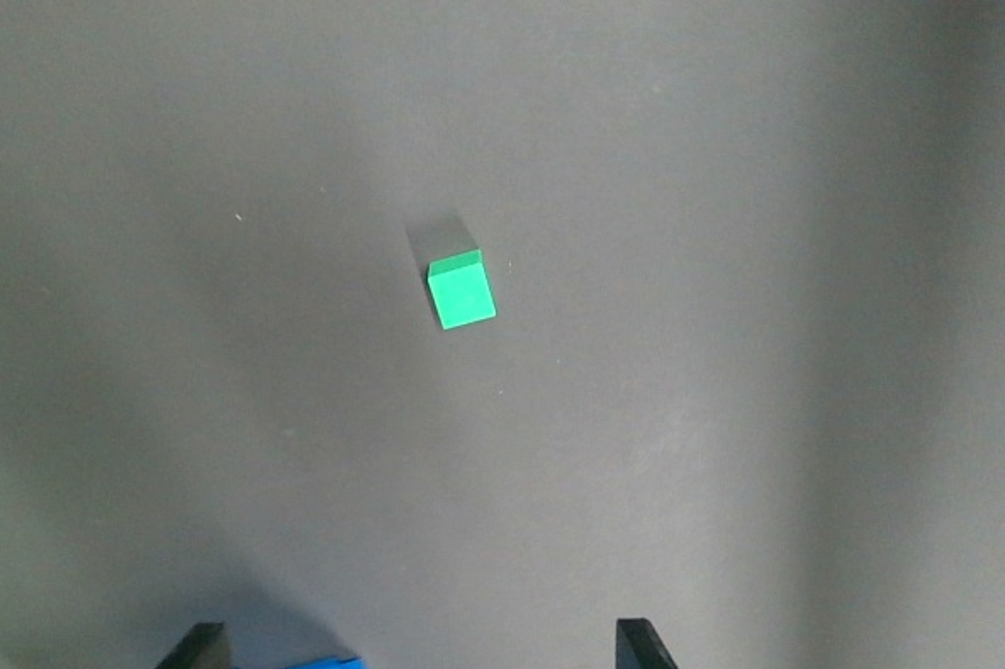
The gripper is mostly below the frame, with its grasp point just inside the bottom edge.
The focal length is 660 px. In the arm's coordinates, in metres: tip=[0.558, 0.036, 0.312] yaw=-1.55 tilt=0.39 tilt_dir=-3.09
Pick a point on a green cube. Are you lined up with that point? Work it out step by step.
Green cube: at (462, 287)
Going straight down, the gripper lands at: (441, 306)
Gap right in the image: about 0.013 m
Gap up in the image: about 0.012 m
Image right, in the arm's axes = (cos(yaw), sin(yaw)) = (cos(-1.55), sin(-1.55)) = (0.021, -1.000)
Image up, in the arm's axes = (-sin(yaw), cos(yaw)) = (1.000, 0.021)
Move = gap right * image right + gap up * image up = 0.013 * (0.021, -1.000) + 0.012 * (1.000, 0.021) = (0.012, -0.013) m
Target = tip + move = (0.558, 0.036) + (0.012, -0.013) = (0.570, 0.023) m
Distance to move = sqrt(0.012^2 + (-0.013)^2) = 0.018 m
Lined up (within 0.02 m)? 0.018 < 0.02, so yes
